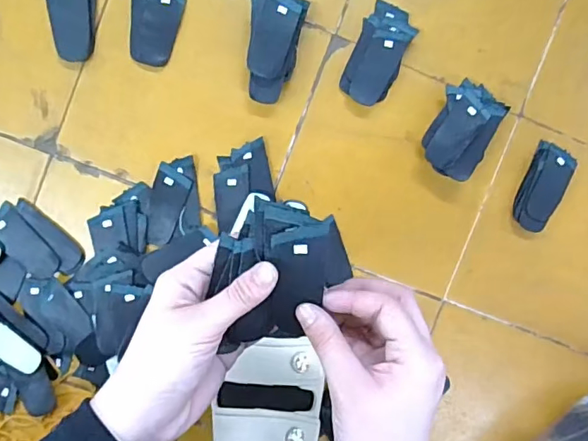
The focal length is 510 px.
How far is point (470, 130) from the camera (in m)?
0.473
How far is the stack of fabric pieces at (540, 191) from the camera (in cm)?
51.1
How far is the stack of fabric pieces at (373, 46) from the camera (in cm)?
48.1
